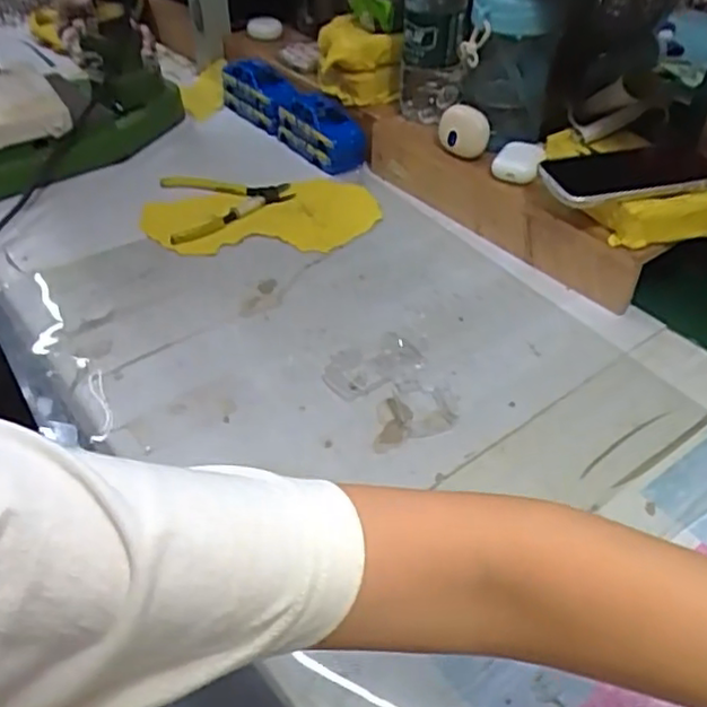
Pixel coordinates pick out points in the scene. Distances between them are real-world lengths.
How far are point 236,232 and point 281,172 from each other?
11.8 centimetres

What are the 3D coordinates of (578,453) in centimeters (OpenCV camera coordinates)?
(16.3, 7.2, 52.1)

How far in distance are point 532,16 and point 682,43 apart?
0.703m

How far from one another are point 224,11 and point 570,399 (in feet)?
2.412

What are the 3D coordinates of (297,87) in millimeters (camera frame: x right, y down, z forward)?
(-69, -328, 888)

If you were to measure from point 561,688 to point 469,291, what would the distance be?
361 mm

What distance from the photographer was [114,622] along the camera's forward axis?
20.6cm

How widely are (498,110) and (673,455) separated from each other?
395 millimetres

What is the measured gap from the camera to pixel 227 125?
92.2 cm

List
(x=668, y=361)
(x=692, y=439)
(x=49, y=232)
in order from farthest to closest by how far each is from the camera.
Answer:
(x=49, y=232) → (x=668, y=361) → (x=692, y=439)

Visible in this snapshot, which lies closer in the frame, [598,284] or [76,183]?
[598,284]

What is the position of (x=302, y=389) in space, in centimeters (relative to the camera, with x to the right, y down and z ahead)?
(-4.0, 2.8, 56.4)

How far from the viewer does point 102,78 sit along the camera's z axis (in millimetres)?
876

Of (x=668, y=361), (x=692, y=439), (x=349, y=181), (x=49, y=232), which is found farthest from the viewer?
(x=349, y=181)

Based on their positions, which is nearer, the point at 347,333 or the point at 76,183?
the point at 347,333

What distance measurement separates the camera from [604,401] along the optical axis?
556 millimetres

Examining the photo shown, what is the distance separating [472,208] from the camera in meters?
0.761

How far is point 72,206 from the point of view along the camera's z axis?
0.768m

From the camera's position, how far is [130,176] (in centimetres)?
81.4

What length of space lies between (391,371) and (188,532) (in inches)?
14.72

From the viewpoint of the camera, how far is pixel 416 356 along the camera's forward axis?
0.586 metres

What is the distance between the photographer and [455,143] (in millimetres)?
734

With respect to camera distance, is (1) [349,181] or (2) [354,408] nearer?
(2) [354,408]
